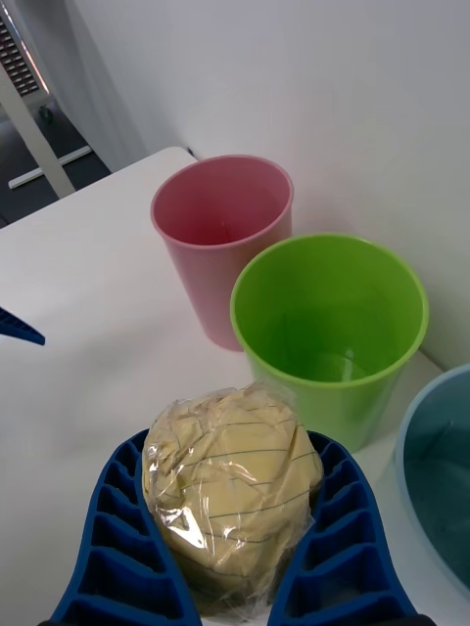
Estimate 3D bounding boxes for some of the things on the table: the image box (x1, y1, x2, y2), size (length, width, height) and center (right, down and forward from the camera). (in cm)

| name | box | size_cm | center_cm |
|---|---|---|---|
| green plastic bin | [231, 233, 428, 451] | [16.3, 16.0, 22.1] | [9.4, 5.3, 41.9] |

